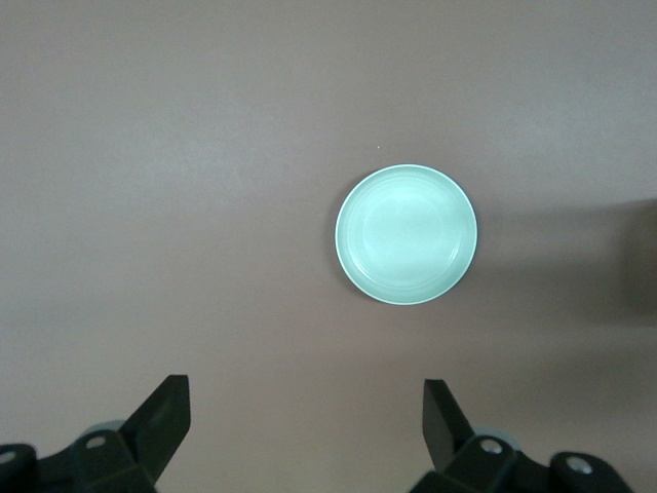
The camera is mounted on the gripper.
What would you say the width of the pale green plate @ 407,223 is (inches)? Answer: 7.2
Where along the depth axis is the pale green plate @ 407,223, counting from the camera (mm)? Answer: 532
